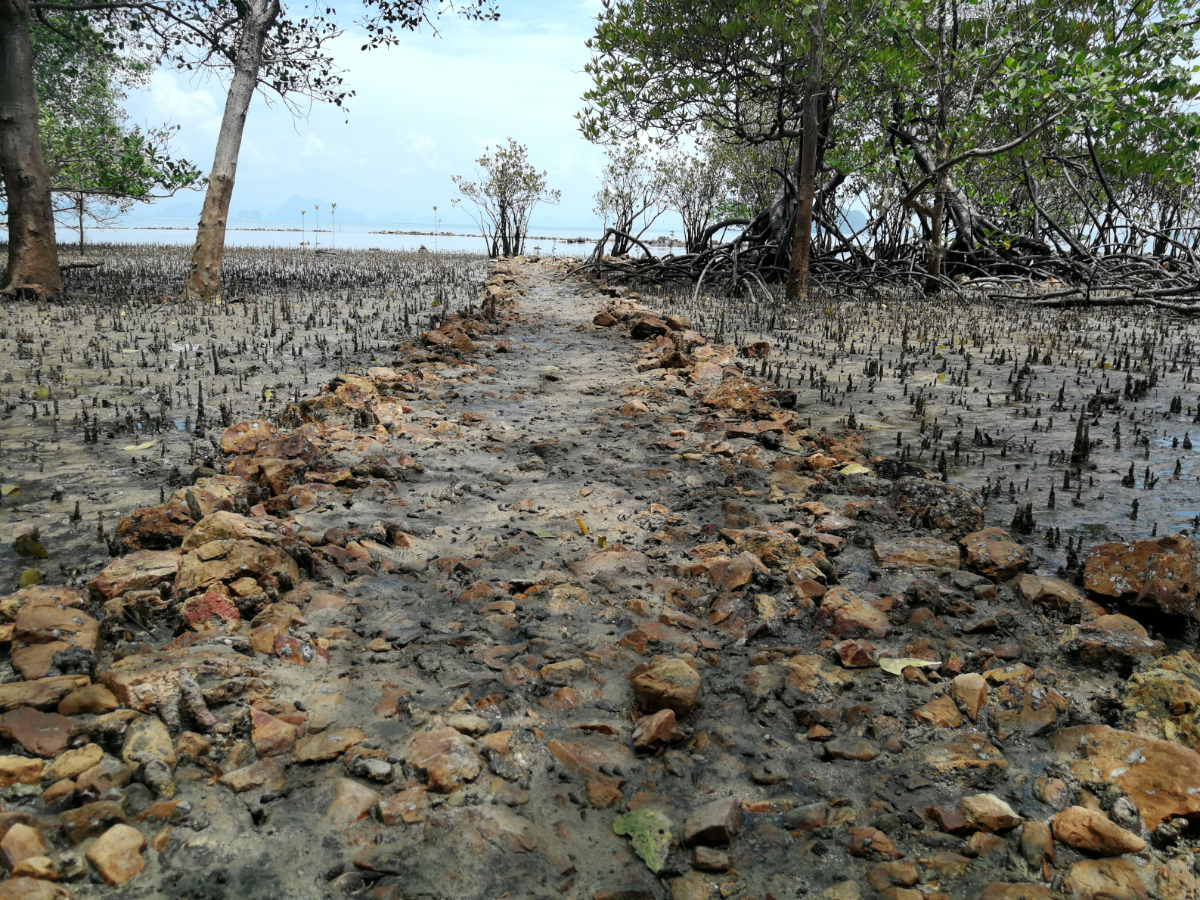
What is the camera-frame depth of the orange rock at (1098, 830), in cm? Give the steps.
Opposite edges: (1050, 821), (1146, 845)
True span parallel to the image plane ≈ 14.2 cm
Span in the image = √((1146 − 1050)² + (845 − 821)²) = 99 px
Focal length ≈ 940 px
Depth = focal length × true span / span in the image = 940 × 14.2 / 99 = 134.8 cm
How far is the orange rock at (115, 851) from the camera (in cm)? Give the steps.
Opposite edges: (97, 871), (143, 836)
True span parallel to the image plane ≈ 8.5 cm
Span in the image = √((143 − 97)² + (871 − 836)²) = 58 px
Depth = focal length × true span / span in the image = 940 × 8.5 / 58 = 137.8 cm
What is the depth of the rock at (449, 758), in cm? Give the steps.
Opposite edges: (423, 731), (458, 788)
True span parallel to the image plane ≈ 12.0 cm
Span in the image = √((458 − 423)² + (788 − 731)²) = 67 px
Depth = focal length × true span / span in the image = 940 × 12.0 / 67 = 168.4 cm
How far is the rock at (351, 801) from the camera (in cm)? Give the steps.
Opposite edges: (333, 787), (380, 799)
True span parallel to the image plane ≈ 7.0 cm
Span in the image = √((380 − 333)² + (799 − 787)²) = 49 px
Depth = focal length × true span / span in the image = 940 × 7.0 / 49 = 134.3 cm
